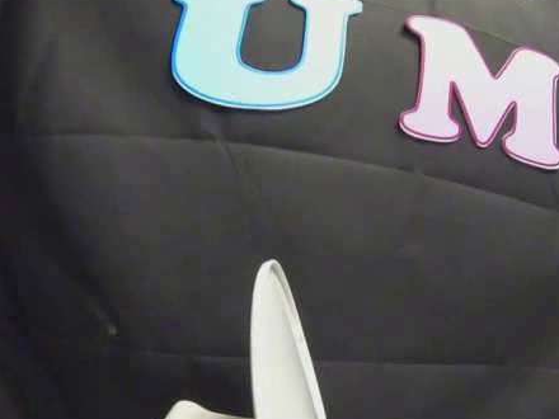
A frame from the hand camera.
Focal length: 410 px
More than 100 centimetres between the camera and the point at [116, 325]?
No.
